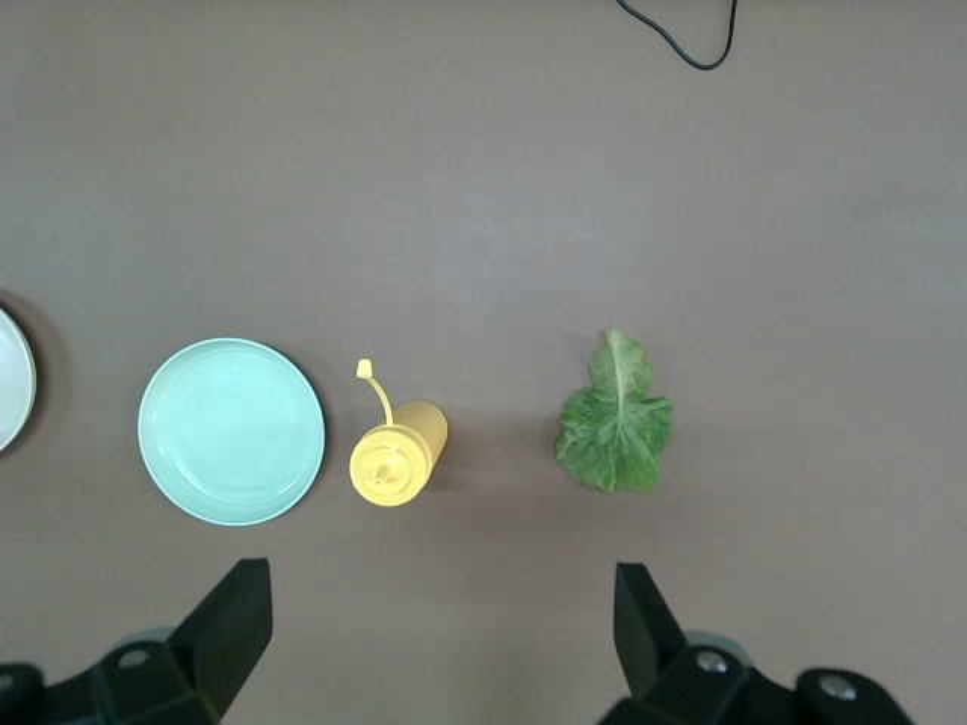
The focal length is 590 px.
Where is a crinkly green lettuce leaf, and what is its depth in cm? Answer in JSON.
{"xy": [615, 429], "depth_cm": 59.8}
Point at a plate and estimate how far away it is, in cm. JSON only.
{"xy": [230, 416], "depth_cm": 62.2}
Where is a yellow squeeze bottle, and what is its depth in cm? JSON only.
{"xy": [395, 459], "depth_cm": 44.9}
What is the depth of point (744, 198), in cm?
59.1
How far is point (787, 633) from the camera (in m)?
0.627
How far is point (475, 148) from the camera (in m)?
0.597
